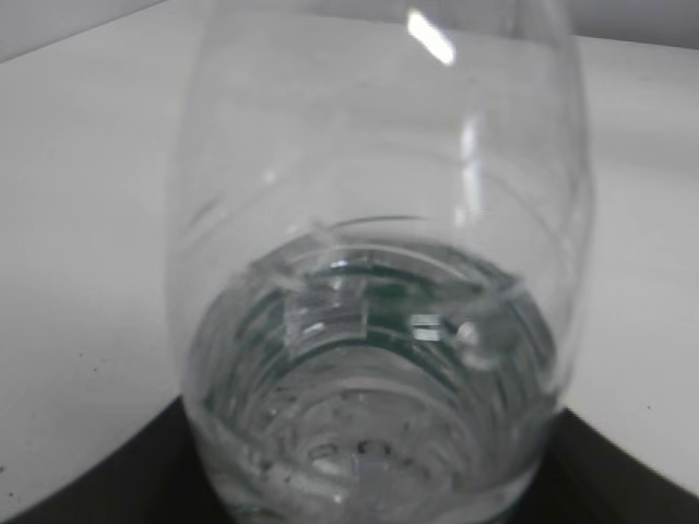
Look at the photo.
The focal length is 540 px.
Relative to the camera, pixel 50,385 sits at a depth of 16.4 cm.
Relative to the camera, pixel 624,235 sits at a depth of 24.5 cm.
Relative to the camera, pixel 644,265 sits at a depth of 22.7 cm.
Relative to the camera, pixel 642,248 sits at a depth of 23.7 cm.
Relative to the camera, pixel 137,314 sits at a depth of 19.3 cm.
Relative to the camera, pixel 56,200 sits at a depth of 25.0 cm.
